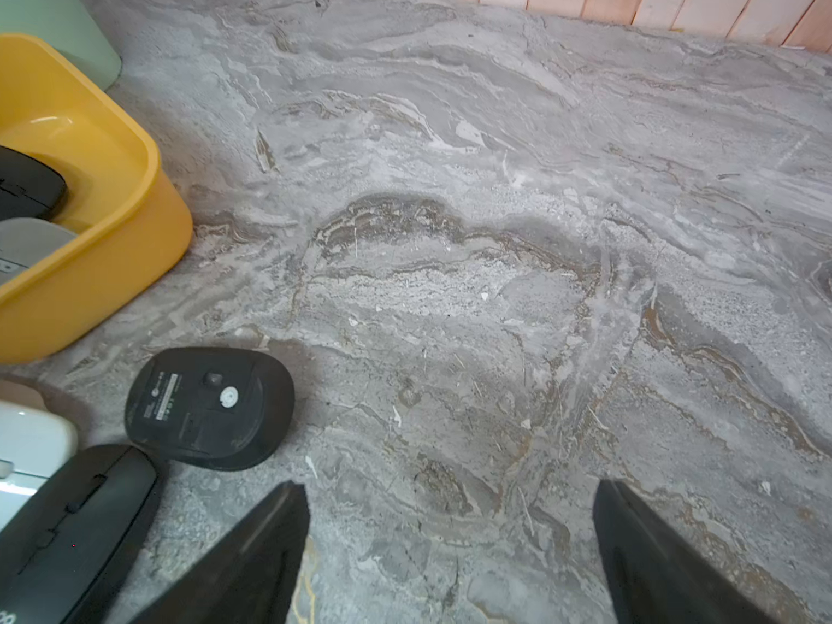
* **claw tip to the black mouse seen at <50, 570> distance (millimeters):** 213
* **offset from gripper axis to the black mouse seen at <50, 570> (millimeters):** left 188, down 96
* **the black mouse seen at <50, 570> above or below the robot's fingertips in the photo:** below
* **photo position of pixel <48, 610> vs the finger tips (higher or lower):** lower
